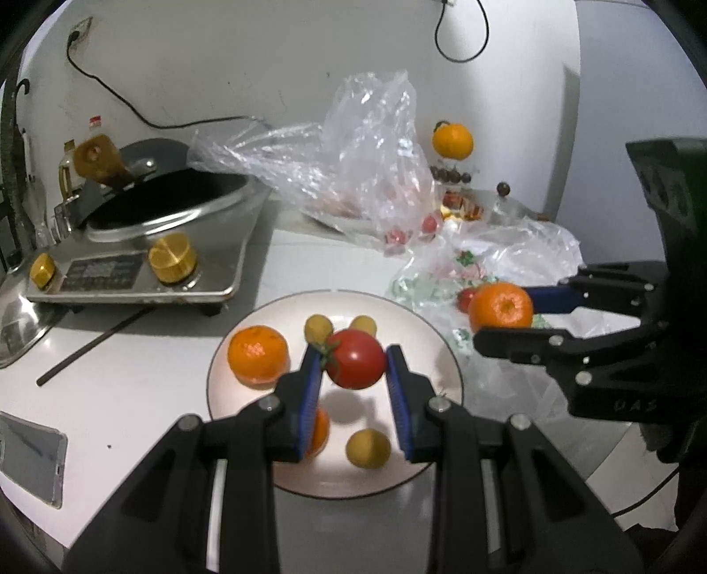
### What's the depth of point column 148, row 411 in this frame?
Seen from the camera, point column 148, row 411 lies at a depth of 15.3 centimeters.

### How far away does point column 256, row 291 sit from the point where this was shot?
From where the picture was taken, point column 256, row 291 is about 29.4 centimeters away.

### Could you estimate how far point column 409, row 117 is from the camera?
The depth of point column 409, row 117 is 36.0 centimeters.

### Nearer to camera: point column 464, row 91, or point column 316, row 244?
From the camera's viewpoint, the closer of point column 464, row 91 and point column 316, row 244 is point column 316, row 244.

